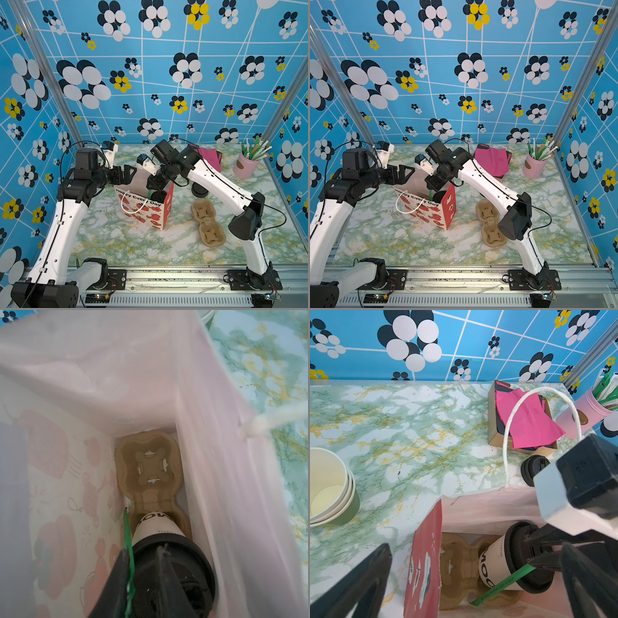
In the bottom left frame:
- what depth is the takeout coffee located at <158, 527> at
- Depth: 18.2 cm.
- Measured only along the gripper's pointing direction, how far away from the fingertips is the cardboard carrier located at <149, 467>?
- Approximately 20.9 cm.
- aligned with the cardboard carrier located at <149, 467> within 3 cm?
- no
